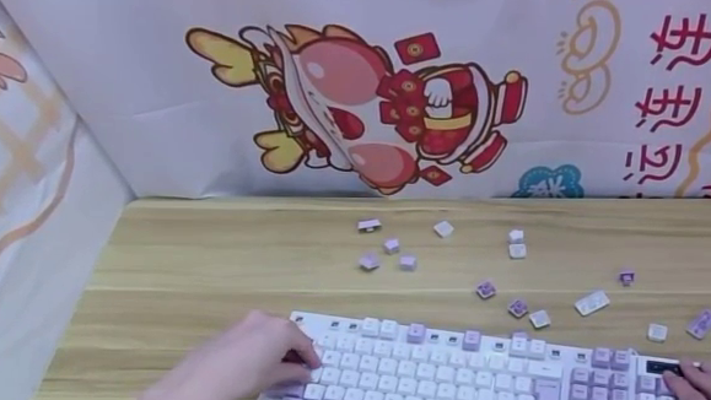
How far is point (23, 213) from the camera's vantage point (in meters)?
0.65

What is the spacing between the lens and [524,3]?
54.4cm

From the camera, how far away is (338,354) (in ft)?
1.91

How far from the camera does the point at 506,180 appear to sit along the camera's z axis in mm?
733

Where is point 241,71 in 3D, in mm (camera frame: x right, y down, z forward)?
(-115, -148, 701)

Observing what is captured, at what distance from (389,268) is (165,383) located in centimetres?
29.0

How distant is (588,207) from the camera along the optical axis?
2.344ft

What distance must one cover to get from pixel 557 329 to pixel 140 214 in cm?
53.3

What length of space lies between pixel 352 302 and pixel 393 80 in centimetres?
25.8

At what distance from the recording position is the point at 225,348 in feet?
1.54

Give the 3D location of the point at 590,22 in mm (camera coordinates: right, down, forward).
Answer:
(226, -190, 572)

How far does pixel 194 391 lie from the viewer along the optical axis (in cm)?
44.8

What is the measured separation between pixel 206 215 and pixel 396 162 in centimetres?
25.0

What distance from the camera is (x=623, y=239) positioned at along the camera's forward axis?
2.157 feet

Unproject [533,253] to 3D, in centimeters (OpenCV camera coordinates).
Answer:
(20.4, 6.6, 66.1)

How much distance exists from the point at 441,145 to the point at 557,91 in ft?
0.47

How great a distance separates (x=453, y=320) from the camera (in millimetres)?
611

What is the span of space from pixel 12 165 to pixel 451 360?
453 mm
